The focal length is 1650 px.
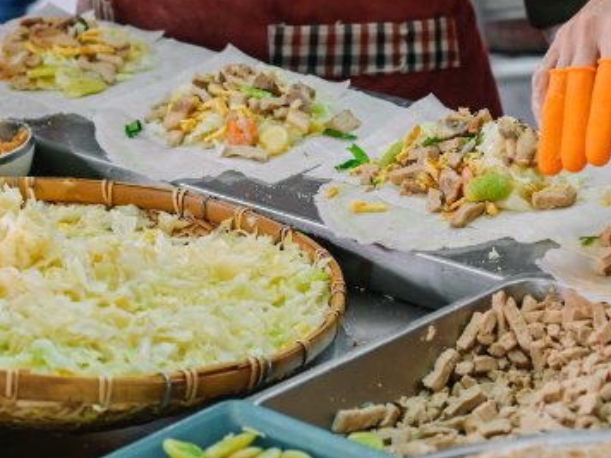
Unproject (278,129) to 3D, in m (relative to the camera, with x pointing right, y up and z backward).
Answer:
(-0.05, 0.19, -3.21)

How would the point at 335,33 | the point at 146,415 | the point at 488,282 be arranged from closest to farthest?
the point at 146,415 < the point at 488,282 < the point at 335,33

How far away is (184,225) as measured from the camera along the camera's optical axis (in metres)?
2.82

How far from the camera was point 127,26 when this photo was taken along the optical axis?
3.85 metres

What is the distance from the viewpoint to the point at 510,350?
2.42 metres

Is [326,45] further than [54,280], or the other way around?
[326,45]

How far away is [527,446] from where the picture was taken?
169cm

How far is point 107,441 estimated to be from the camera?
2359 mm

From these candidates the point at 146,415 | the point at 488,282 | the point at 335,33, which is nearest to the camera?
the point at 146,415

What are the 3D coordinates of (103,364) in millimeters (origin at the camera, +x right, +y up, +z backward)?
(-278, -187, -2252)

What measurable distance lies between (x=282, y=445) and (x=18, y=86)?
5.50 ft

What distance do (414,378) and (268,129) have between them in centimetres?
93

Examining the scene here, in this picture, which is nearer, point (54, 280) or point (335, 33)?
point (54, 280)

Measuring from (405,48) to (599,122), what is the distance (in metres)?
1.07

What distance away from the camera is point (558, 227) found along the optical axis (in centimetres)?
283

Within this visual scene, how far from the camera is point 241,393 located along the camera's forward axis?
7.51ft

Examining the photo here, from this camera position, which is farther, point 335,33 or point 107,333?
point 335,33

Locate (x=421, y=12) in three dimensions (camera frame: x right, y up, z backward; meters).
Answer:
(0.25, 0.47, -3.67)

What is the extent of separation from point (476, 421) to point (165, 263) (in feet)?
1.99

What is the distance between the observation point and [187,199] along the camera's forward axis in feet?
9.31

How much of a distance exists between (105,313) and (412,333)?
0.45 metres

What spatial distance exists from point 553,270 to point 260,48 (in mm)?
1261

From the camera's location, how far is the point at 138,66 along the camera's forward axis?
362cm
